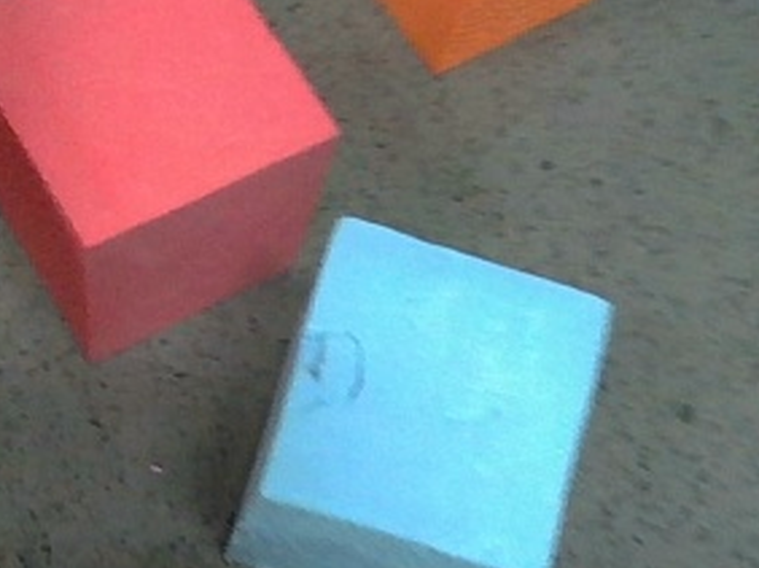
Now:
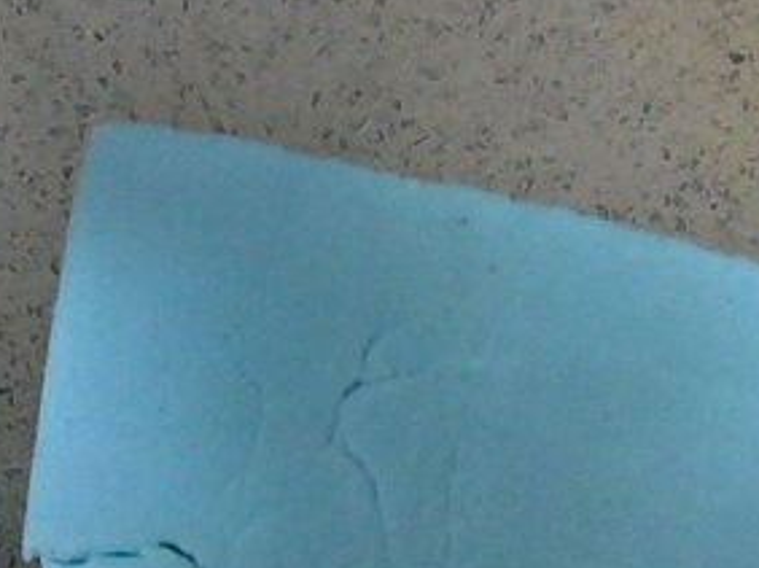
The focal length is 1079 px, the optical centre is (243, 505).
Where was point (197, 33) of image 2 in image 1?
out of view
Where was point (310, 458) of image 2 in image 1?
out of view
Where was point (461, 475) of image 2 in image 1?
out of view
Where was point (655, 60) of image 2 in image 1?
out of view
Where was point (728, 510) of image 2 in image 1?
out of view
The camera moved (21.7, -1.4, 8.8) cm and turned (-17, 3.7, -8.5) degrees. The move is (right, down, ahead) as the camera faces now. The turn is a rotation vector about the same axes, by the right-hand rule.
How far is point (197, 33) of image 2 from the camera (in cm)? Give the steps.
Same point in image 1: out of view, so can't triangulate
Depth by eye ≈ 20.0 cm
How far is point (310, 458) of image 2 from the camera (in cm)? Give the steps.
Same point in image 1: out of view, so can't triangulate
Depth by eye ≈ 6.6 cm
